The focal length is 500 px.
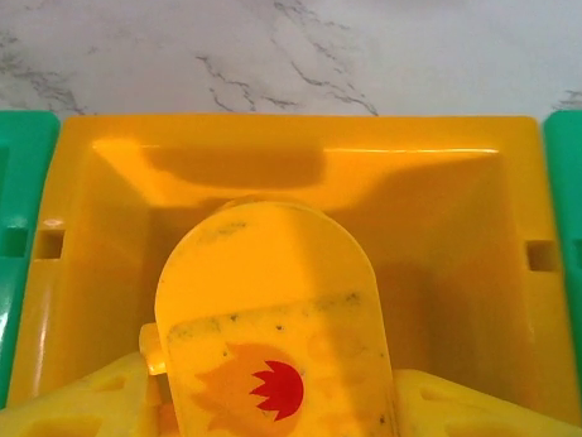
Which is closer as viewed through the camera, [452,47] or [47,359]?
[47,359]

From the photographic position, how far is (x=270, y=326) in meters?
0.080

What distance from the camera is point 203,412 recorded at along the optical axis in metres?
0.078

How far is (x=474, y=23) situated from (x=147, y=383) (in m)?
0.206

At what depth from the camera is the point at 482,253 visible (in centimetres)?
12.9

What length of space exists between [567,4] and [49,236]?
0.755 ft

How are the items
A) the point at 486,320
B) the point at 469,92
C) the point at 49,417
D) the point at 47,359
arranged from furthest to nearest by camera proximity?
the point at 469,92 → the point at 486,320 → the point at 47,359 → the point at 49,417

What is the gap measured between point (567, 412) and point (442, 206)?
0.059m

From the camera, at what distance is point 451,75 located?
21.2cm

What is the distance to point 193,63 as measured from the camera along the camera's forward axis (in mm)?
216

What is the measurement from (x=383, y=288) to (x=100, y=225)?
0.103m

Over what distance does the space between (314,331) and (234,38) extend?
0.172 m

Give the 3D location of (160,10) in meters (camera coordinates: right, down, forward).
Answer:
(-0.060, -0.096, 0.224)

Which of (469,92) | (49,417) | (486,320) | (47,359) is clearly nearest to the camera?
(49,417)

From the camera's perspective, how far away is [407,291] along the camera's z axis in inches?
7.14

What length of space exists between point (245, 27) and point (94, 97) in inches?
2.92

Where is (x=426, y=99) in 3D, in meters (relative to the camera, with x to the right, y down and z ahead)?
(0.057, -0.050, 0.209)

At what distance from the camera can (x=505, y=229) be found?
0.384 feet

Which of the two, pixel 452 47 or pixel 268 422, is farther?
pixel 452 47

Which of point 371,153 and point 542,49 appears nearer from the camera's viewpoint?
point 371,153

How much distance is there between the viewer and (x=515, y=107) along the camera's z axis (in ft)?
0.680

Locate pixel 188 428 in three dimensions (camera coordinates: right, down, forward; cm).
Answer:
(-1.6, 3.3, 7.8)

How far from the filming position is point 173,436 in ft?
0.278
